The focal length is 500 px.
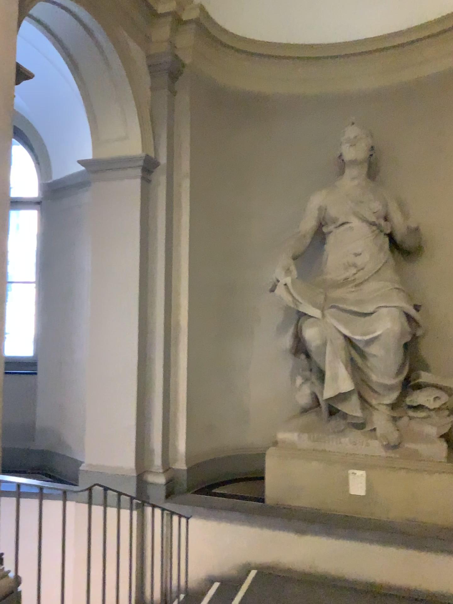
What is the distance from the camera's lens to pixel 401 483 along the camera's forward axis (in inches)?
166

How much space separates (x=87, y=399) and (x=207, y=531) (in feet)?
5.40

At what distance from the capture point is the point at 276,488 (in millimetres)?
4547

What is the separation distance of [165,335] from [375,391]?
2029mm

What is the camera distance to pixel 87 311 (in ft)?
16.3

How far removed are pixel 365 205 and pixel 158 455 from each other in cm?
316

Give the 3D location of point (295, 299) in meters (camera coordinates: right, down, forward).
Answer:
(0.63, 0.04, 4.53)

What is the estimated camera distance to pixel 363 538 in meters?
4.02

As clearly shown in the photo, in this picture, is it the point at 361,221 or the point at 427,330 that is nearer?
the point at 427,330

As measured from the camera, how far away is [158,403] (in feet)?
15.9

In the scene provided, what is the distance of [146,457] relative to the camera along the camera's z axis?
4730 millimetres

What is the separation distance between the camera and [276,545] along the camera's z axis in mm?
4273

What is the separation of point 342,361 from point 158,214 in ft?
7.33

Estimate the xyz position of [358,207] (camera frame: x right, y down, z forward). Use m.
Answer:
(1.32, -0.87, 4.97)

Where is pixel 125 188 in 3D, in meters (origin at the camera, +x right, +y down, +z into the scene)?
(-0.97, -1.03, 4.86)

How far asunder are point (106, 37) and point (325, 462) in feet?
13.6

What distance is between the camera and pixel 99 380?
482cm

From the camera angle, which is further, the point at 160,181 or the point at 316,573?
the point at 160,181

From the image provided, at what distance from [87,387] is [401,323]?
2948mm

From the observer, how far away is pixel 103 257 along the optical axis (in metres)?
4.88

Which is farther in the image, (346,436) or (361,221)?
(361,221)
